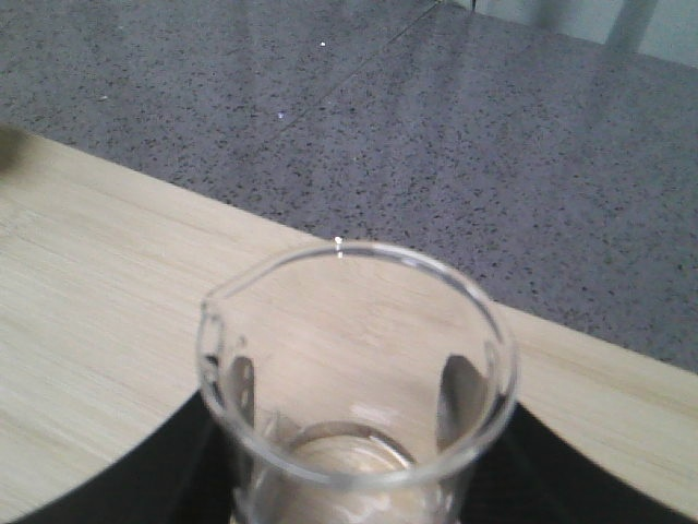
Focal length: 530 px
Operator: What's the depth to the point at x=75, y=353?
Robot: Roughly 149 millimetres
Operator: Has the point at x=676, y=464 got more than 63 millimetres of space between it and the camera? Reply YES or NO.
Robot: YES
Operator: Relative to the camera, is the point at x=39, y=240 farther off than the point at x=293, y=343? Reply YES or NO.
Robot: YES
